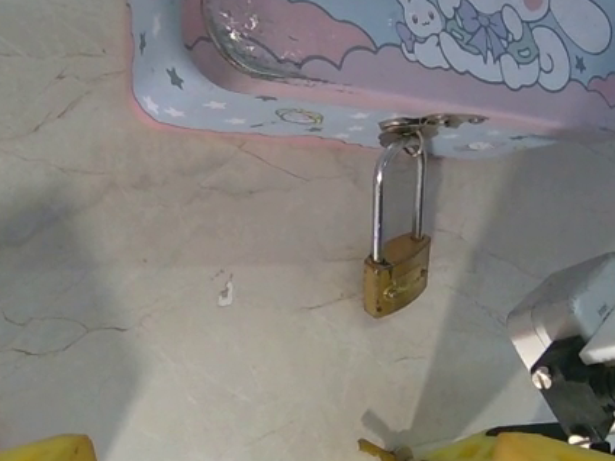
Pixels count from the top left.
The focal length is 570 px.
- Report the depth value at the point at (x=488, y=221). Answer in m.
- Around 0.277 m.
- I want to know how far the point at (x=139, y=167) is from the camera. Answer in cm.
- Around 18.7 cm.
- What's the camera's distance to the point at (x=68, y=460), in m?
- Around 0.080 m.
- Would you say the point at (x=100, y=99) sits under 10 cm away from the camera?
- No.
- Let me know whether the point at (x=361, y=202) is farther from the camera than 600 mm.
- No.
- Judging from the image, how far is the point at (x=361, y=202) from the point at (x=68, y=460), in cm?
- Around 17.2 cm.
